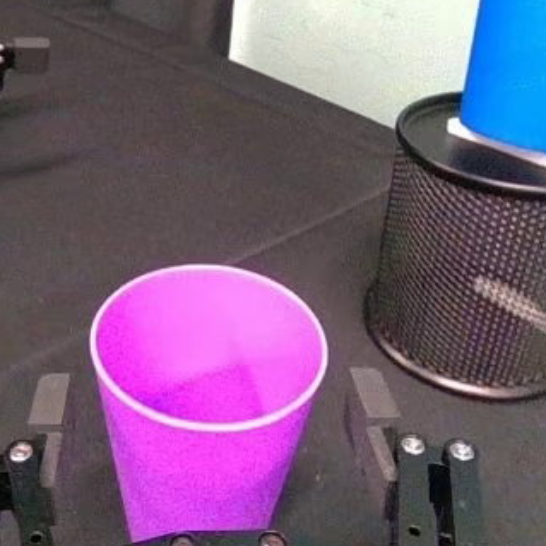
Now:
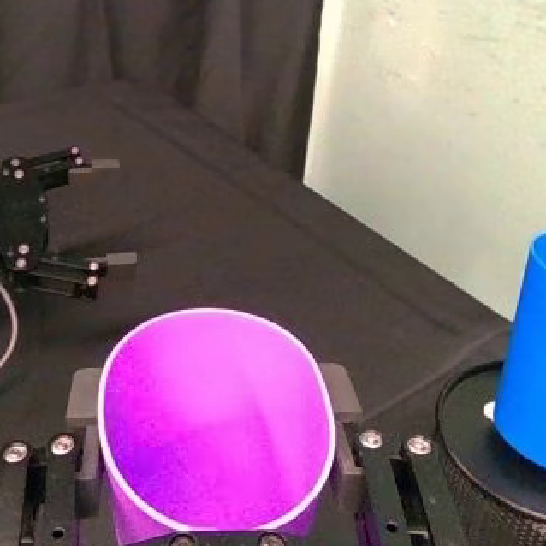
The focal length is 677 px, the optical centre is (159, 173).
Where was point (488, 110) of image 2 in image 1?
[406, 7]
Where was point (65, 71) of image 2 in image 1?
out of view
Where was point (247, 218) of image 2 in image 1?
[170, 83]
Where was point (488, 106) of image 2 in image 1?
[406, 3]
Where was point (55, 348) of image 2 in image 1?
out of view
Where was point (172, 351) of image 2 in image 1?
moved
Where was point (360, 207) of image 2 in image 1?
hidden
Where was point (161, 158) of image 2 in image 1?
[76, 41]
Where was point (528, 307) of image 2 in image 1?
out of view
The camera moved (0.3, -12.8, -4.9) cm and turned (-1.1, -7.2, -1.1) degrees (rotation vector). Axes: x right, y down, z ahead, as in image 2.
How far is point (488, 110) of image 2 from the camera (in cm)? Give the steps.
In image 1: (406, 7)
Lens distortion: small
Corrected for the turn = (406, 7) rotated by (1.1, 7.2, 1.1) degrees = (513, -11)
Parallax in y = -11 - 110 = -121 px
Pixels from centre = -11 - 173 = -184 px
Depth = (focal length * move down - pixels from centre * move ahead) / parallax = (677 * (-12.8) - (-184) * (-4.9)) / (-121) = (-8665.6 - 901.6) / (-121) = -9567.2 / (-121) = 79.1 cm
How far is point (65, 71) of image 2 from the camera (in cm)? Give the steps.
In image 1: out of view, so can't triangulate
Estimated depth: about 88.9 cm
